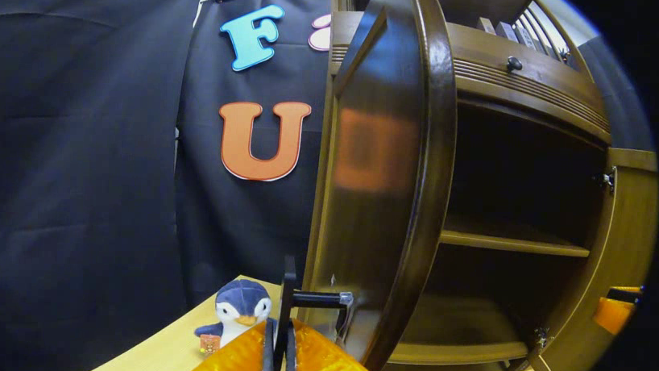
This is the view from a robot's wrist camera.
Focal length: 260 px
Q1. How far apart are the spot at x=142, y=193 and the spot at x=209, y=269 in real space, point to point? Roughly is fine.
A1. 45 cm

Q2. camera to the spot at x=138, y=363 distance pls
Roughly is fine.
A2. 26 cm

Q3. Find the real distance, not the image one, between the spot at x=225, y=93 and the spot at x=300, y=143. Roughly is fine.
A3. 34 cm

Q4. I want to know how far the spot at x=142, y=193 is from the camera. Roughly is fine.
A4. 63 cm

Q5. Please tell me the depth of the spot at x=300, y=143 as seen from the camera. Roughly is fine.
A5. 79 cm

Q6. How long would a straight line from the spot at x=368, y=230 to the spot at x=303, y=227 be? Roughly is fine.
A6. 65 cm

Q7. What margin of depth does the spot at x=209, y=269 have over the spot at x=368, y=230? Roughly is fine.
A7. 70 cm

